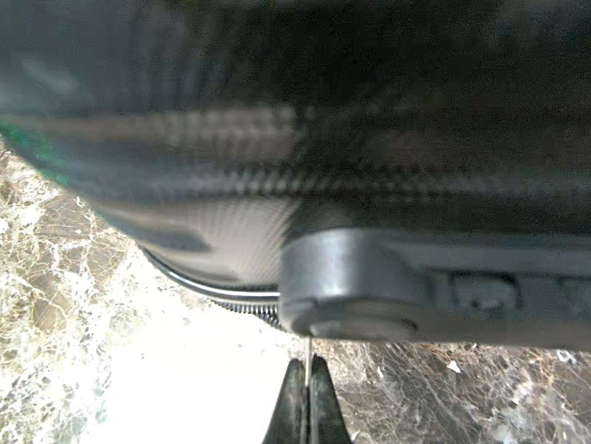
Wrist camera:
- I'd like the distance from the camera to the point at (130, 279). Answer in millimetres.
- Depth: 213 millimetres.
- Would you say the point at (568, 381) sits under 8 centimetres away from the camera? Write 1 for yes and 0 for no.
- 0
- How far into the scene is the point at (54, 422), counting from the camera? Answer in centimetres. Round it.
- The point at (54, 422) sits about 17 centimetres away.
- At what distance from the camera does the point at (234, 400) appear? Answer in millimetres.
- That's 167 millimetres.
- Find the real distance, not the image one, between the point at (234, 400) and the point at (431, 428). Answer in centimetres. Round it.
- Best guess: 13 centimetres.
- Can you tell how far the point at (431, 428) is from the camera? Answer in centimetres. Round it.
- Close to 15 centimetres.
